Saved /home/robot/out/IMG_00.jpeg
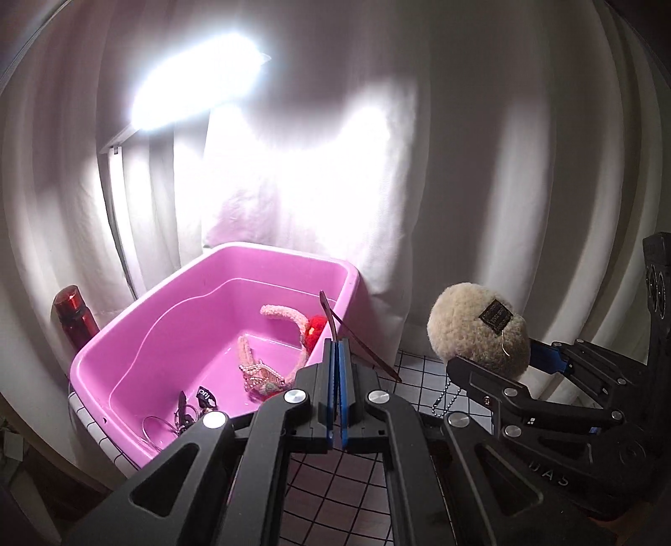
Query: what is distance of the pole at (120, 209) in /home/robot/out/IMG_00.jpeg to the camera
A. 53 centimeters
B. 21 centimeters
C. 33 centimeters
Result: C
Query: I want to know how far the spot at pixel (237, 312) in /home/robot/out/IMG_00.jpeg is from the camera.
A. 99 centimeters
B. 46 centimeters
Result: B
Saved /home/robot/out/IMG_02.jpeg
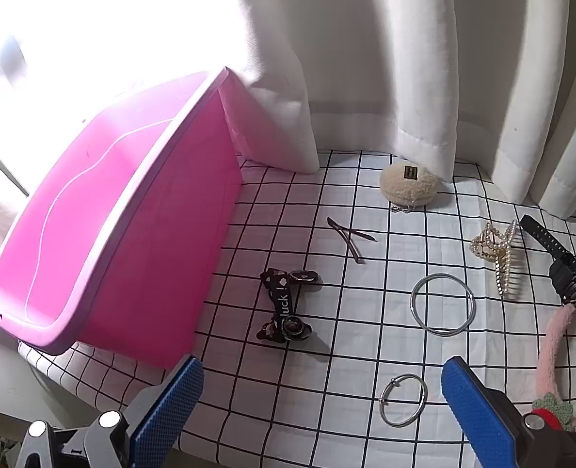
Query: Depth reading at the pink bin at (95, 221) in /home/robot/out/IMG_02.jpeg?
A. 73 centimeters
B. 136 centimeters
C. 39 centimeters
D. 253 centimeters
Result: C
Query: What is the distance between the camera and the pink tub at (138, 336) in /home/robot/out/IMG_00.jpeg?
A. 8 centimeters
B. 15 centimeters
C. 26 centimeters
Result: C
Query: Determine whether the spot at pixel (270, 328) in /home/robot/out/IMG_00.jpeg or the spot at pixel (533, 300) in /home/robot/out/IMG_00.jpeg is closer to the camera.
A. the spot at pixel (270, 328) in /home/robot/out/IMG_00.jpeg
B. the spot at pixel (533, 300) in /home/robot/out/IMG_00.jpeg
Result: B
